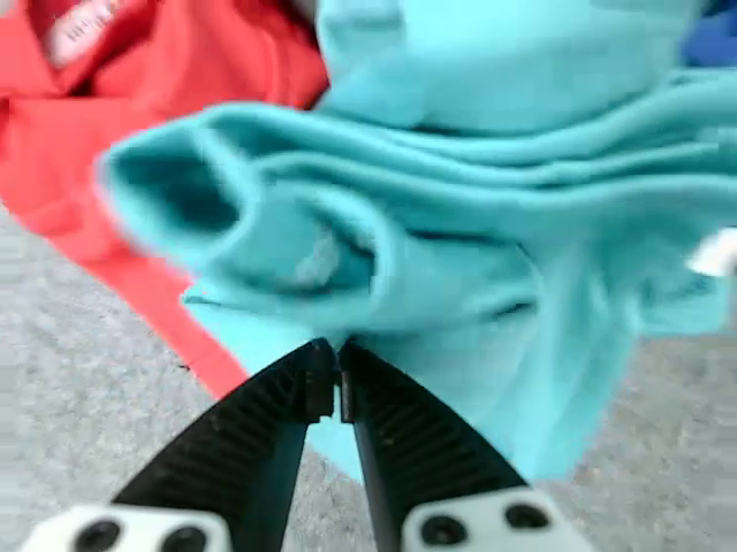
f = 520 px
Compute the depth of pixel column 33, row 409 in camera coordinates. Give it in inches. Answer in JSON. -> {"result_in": 8.4}
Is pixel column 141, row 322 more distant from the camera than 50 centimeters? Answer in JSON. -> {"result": false}
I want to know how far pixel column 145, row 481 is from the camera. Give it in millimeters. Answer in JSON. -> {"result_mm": 84}
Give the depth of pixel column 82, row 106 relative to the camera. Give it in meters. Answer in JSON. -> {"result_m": 0.164}
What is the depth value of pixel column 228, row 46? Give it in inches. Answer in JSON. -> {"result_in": 6.1}
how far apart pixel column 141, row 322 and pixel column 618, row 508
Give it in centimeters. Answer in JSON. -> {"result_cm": 21.5}
